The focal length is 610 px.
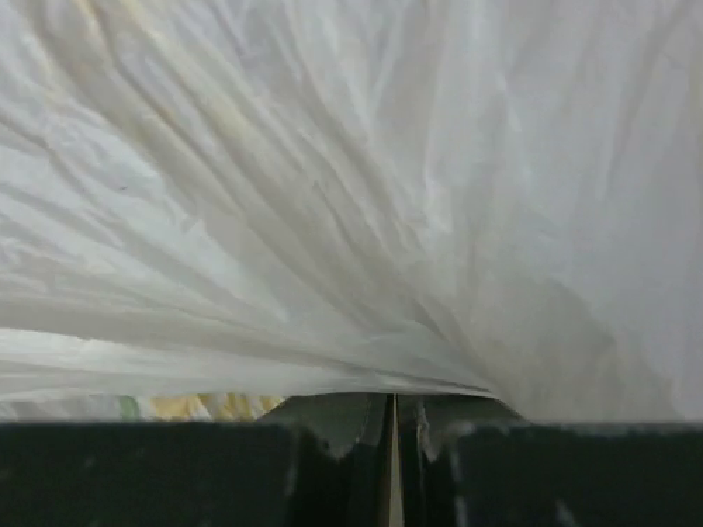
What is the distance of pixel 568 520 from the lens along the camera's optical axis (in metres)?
0.03

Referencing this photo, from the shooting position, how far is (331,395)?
8.8 cm

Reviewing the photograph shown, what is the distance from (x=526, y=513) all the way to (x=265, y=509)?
13 mm

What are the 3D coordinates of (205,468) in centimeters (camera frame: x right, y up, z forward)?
(-0.8, -1.1, 3.4)

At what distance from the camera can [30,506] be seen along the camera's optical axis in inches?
1.30

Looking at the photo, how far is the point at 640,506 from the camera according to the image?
0.100 ft

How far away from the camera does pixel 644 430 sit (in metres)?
0.03

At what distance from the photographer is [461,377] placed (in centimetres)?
9.5

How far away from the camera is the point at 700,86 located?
7.42 inches

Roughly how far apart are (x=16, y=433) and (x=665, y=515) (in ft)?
0.12

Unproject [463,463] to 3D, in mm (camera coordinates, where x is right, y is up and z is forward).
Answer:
(6, -11, 33)

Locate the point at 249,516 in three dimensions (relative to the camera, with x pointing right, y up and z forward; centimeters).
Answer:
(-0.5, -1.3, 3.2)

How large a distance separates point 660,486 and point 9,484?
0.03 metres

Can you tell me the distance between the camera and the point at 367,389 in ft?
0.30

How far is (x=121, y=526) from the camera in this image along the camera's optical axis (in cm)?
3.2
